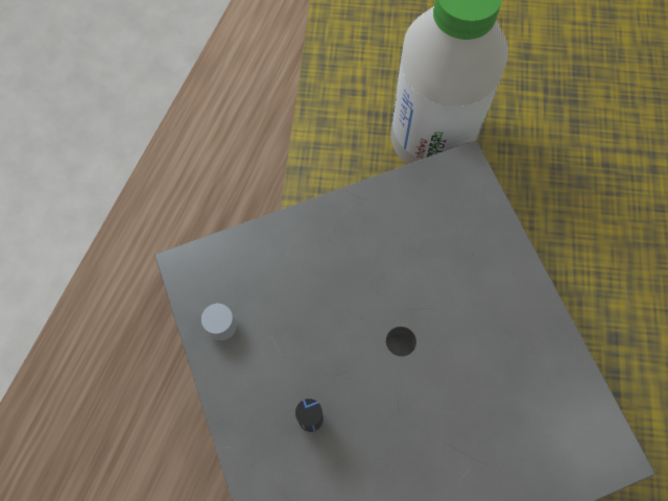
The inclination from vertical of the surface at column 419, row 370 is 90 degrees.
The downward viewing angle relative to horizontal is 69 degrees.
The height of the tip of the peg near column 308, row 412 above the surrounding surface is 2.4 cm.
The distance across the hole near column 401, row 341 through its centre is 1.5 cm.
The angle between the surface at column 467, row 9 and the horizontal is 0 degrees.
